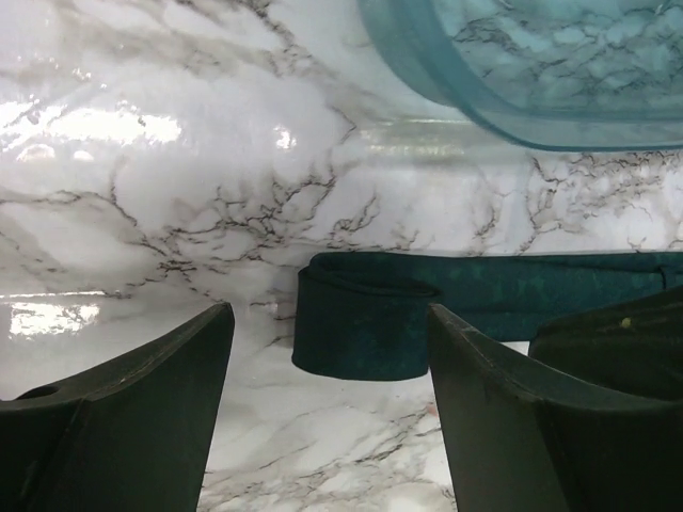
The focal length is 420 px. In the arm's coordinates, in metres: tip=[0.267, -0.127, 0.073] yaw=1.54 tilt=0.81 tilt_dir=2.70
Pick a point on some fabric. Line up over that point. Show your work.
Fabric: pixel (364, 301)
Where the gripper would land: (285, 283)
Offset right in the picture: about 0.026 m
Offset up in the picture: about -0.003 m
Picture right, in the arm's axes = (cos(yaw), sin(yaw)) = (cos(1.54), sin(1.54)) = (0.031, 1.000)
Picture up, in the arm's axes = (-sin(yaw), cos(yaw)) = (-1.000, 0.031)
Move = offset right * picture right + offset up * picture up = 0.026 * (0.031, 1.000) + (-0.003) * (-1.000, 0.031) = (0.004, 0.026) m
Target = tip + move = (0.267, -0.127) + (0.004, 0.026) = (0.271, -0.101) m
Distance to move = sqrt(0.004^2 + 0.026^2) = 0.026 m
Lined up before the move (within 0.02 m)? 0.026 >= 0.02, so no
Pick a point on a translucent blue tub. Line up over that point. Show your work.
Translucent blue tub: pixel (556, 75)
Where the gripper would land: (285, 283)
Offset right in the picture: about 0.163 m
Offset up in the picture: about 0.111 m
Picture right, in the arm's axes = (cos(yaw), sin(yaw)) = (cos(1.54), sin(1.54)) = (0.031, 1.000)
Picture up, in the arm's axes = (-sin(yaw), cos(yaw)) = (-1.000, 0.031)
Move = offset right * picture right + offset up * picture up = 0.163 * (0.031, 1.000) + 0.111 * (-1.000, 0.031) = (-0.106, 0.166) m
Target = tip + move = (0.267, -0.127) + (-0.106, 0.166) = (0.161, 0.039) m
Distance to move = sqrt((-0.106)^2 + 0.166^2) = 0.197 m
Lined up before the move (within 0.02 m)? 0.197 >= 0.02, so no
